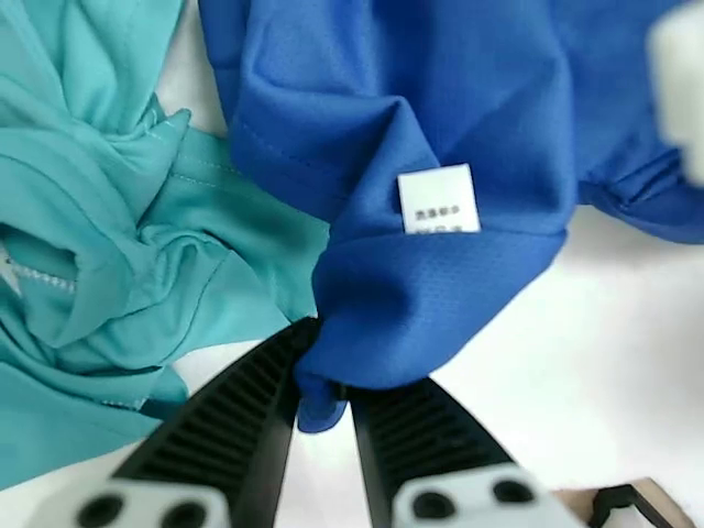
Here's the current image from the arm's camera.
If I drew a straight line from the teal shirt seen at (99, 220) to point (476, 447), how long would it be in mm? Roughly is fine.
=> My estimate is 115 mm.
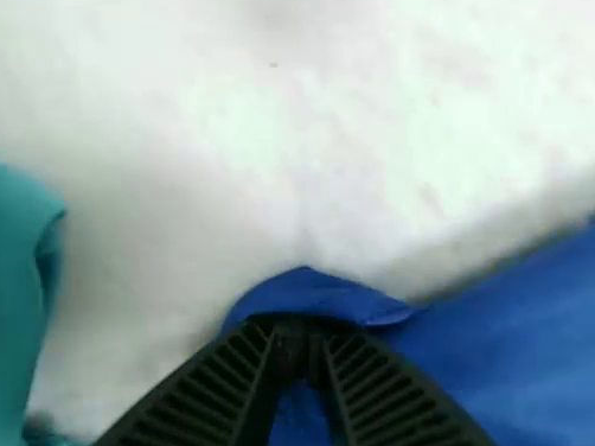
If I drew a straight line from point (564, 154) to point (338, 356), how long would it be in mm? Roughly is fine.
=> My estimate is 59 mm.
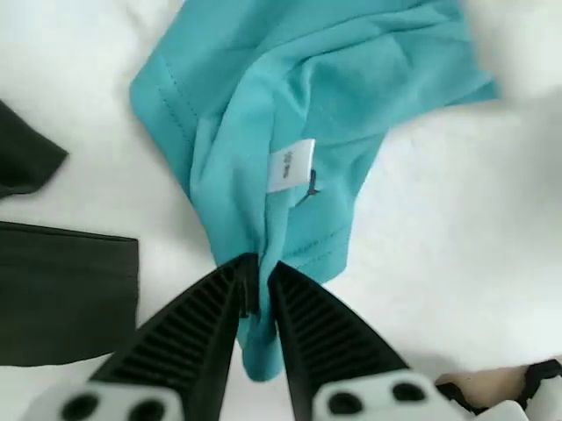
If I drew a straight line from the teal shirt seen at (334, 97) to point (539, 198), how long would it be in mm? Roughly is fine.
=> My estimate is 104 mm.
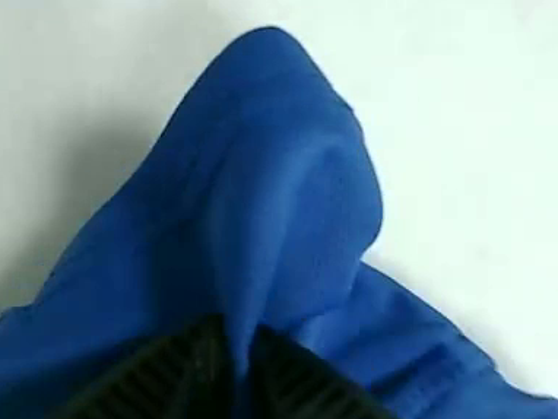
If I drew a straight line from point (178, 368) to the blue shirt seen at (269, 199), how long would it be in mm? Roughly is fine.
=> My estimate is 37 mm.
